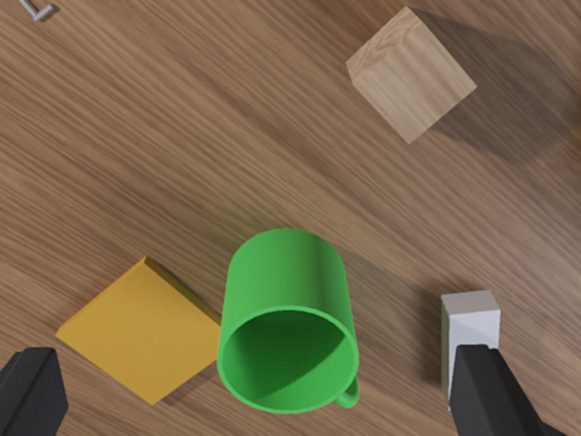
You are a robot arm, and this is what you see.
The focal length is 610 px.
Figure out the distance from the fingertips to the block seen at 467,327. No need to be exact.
34 centimeters
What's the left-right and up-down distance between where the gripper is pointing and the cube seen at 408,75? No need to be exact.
right 7 centimeters, up 2 centimeters
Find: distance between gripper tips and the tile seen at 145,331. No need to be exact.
35 centimeters
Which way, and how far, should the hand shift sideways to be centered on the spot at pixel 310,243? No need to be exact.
right 2 centimeters
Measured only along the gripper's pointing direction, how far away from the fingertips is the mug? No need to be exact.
26 centimeters
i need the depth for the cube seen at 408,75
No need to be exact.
33 centimeters
